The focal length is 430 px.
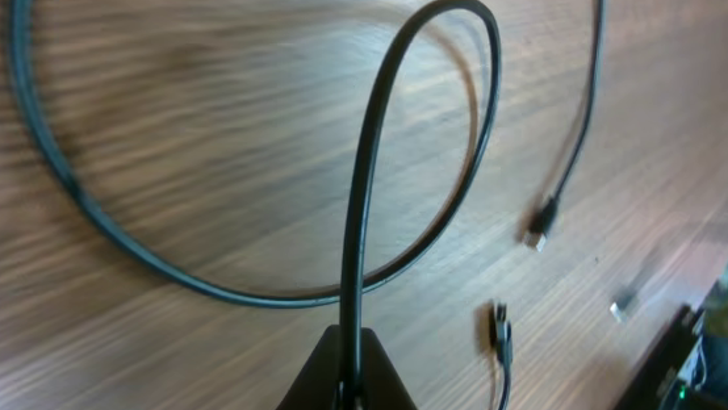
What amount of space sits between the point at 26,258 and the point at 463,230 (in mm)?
146

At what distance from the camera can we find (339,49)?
120mm

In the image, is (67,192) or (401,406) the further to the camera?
(67,192)

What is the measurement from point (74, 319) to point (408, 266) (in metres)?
0.11

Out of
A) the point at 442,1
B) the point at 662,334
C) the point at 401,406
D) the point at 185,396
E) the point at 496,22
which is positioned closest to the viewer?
the point at 401,406

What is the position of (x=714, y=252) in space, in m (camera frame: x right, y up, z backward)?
(0.476, -0.065, -0.586)

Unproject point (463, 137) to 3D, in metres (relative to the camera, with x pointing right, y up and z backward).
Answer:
(0.038, 0.026, -0.165)

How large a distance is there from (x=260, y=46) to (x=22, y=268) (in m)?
0.07

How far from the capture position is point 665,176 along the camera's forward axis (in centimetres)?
35.2

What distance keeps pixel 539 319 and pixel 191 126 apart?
0.748ft

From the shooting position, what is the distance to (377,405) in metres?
0.06

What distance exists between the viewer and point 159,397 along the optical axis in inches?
4.27

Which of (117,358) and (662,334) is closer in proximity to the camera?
(117,358)

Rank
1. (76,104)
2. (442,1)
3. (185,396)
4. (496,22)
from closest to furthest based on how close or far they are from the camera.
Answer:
1. (76,104)
2. (185,396)
3. (442,1)
4. (496,22)

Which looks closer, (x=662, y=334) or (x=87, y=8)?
(x=87, y=8)

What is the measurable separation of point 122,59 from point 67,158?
0.02m

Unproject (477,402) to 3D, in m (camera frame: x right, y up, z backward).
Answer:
(0.060, -0.104, -0.226)

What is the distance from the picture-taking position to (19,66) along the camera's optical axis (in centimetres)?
7.5

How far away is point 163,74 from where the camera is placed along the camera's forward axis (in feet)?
0.30

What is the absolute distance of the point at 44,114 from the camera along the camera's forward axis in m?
0.08

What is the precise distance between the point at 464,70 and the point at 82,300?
13.8 cm

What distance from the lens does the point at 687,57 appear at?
1.049 feet

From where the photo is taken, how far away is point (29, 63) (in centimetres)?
7.6
